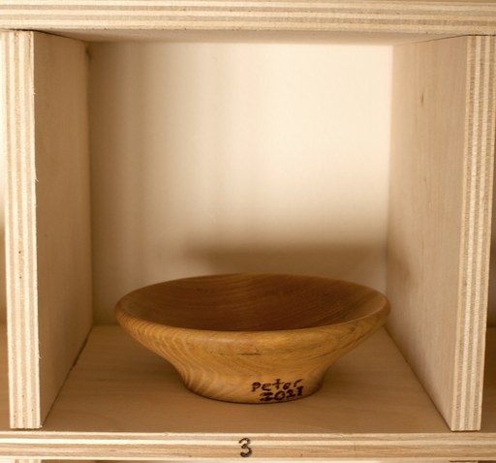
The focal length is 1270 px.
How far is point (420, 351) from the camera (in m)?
0.960
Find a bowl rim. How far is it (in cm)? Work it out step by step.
Position in the image: (227, 332)
Edge pixels: (114, 311), (389, 307)
Size in pixels = sqrt((389 - 114)^2 + (311 - 307)^2) = 275 px
Actual size: about 19.9 cm
Depth = focal length * actual size / size in pixels = 1270 * 19.9 / 275 = 91.9 cm
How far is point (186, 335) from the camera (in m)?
0.865
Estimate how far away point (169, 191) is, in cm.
110.5
